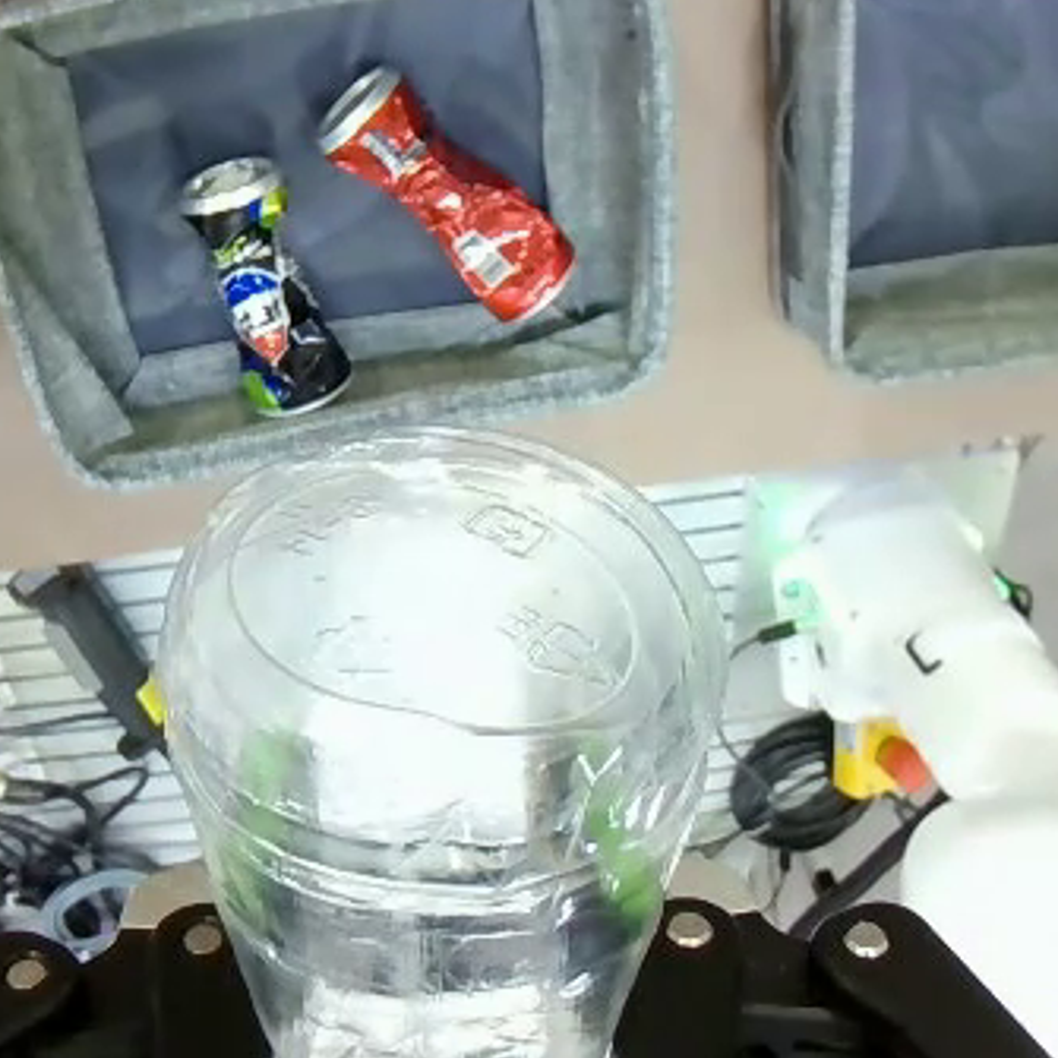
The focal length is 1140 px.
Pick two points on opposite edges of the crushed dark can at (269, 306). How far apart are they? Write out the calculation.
Physical size ≈ 12.0 cm
Opposite edges: (218, 163), (307, 409)
Apparent size = √((307 − 218)² + (409 − 163)²) = 262 px
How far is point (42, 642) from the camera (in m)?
0.826
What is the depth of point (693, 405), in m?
0.610
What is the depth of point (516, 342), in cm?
55.8
